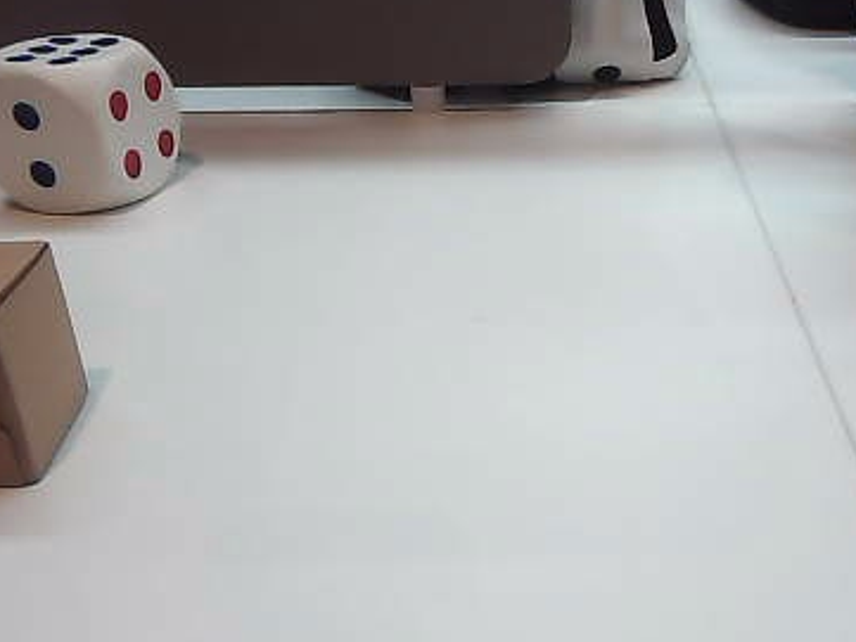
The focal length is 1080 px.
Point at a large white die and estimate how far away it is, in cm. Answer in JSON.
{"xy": [74, 110], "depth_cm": 56.7}
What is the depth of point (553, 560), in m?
0.345
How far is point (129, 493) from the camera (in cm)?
37.9
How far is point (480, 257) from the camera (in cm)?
54.7
